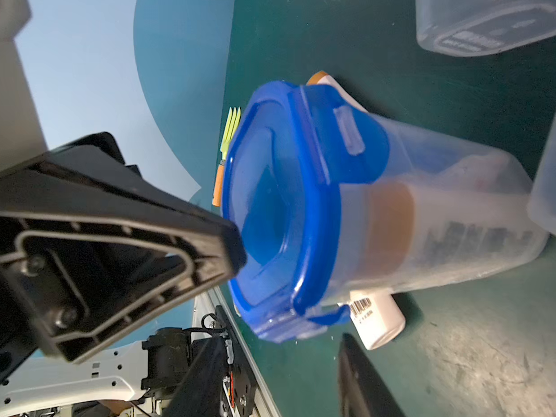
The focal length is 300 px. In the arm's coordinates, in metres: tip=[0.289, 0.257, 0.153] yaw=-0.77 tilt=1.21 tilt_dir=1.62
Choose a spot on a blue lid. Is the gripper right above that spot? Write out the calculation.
Blue lid: at (307, 145)
Where the gripper would land: (519, 319)
Offset right in the image ≈ 0.018 m, ignoring height (the point only appears left of the landing spot because of the viewpoint)
Offset up in the image ≈ 0.061 m
Image right, in the arm's axes = (cos(yaw), sin(yaw)) = (cos(-0.77), sin(-0.77)) = (0.718, -0.696)
Image up, in the arm's axes = (-sin(yaw), cos(yaw)) = (0.696, 0.718)
Move = offset right · image right + offset up · image up = 0.018 · (0.718, -0.696) + 0.061 · (0.696, 0.718) = (0.055, 0.031) m
New position = tip + move = (0.289, 0.257) + (0.055, 0.031) = (0.344, 0.288) m
Length of the move = √(0.055² + 0.031²) = 0.063 m
Lined up (within 0.02 m)? 0.063 ≥ 0.02, so no
